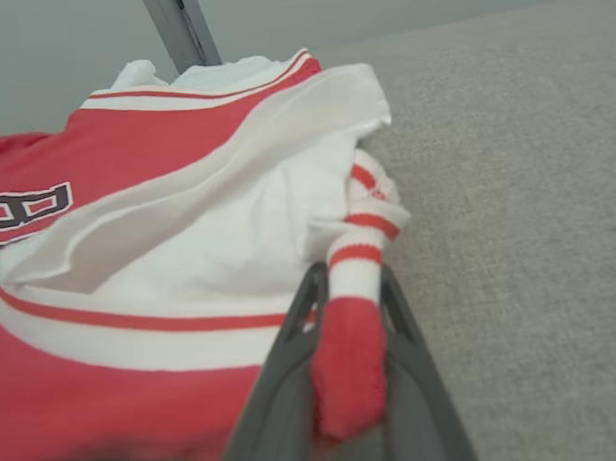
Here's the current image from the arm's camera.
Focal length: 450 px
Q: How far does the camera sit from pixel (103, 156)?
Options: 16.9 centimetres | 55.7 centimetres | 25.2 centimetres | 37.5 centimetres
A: 25.2 centimetres
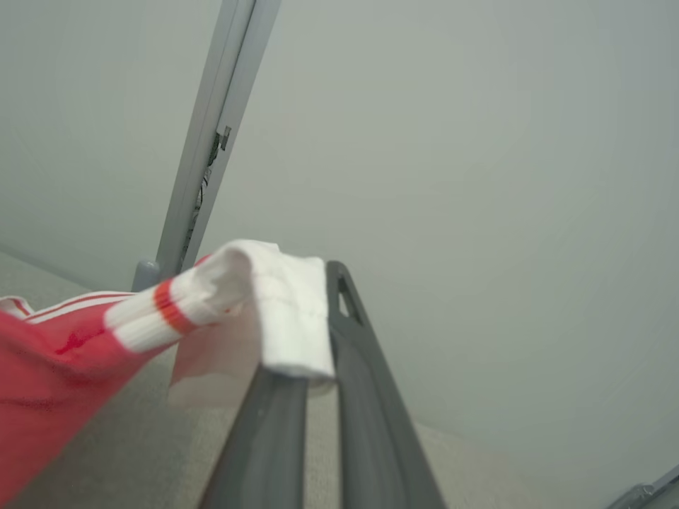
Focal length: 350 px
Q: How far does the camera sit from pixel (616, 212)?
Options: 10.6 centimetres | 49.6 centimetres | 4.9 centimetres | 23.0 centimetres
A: 49.6 centimetres
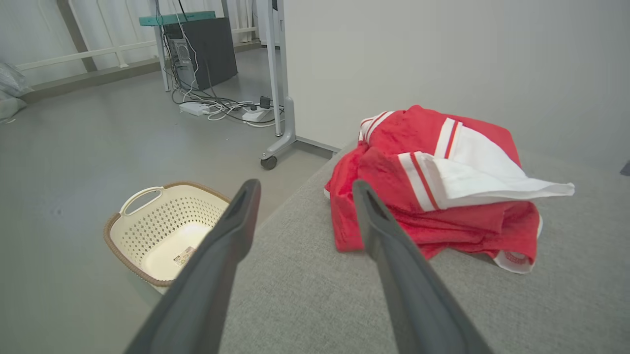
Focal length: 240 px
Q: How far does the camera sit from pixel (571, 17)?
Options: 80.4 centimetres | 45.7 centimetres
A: 45.7 centimetres
